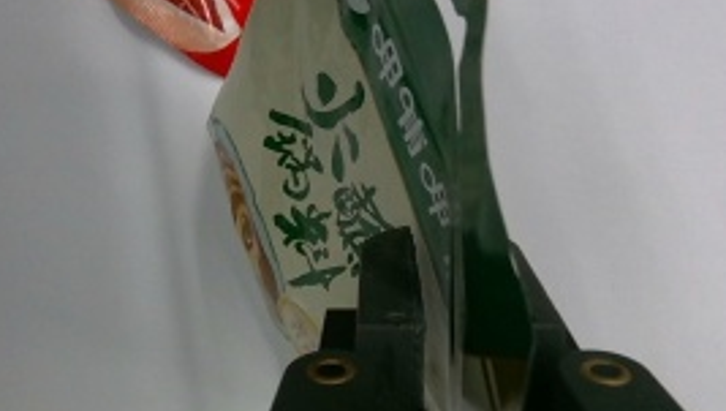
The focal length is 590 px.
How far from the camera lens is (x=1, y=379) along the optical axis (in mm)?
194

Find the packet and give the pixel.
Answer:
(333, 172)

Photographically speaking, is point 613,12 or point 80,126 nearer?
point 80,126

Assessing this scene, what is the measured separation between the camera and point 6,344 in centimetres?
19.8

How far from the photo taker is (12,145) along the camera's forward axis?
0.720 feet

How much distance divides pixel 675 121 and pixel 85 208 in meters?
0.273

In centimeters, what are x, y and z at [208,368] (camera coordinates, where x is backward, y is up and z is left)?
(-20.9, -5.8, 5.5)

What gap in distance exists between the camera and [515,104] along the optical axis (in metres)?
0.275

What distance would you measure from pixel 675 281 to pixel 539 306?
0.218 metres

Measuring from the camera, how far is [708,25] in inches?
12.65

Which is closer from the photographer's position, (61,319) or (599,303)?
(61,319)

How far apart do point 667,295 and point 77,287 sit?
0.244 metres

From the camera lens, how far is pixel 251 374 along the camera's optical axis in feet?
0.693

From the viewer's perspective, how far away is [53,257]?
0.689 feet

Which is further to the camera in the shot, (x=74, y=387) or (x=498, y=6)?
(x=498, y=6)

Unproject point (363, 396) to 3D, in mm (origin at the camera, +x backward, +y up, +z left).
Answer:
(-67, -22, 0)

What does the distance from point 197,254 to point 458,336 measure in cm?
15.9

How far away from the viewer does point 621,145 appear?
0.282 meters
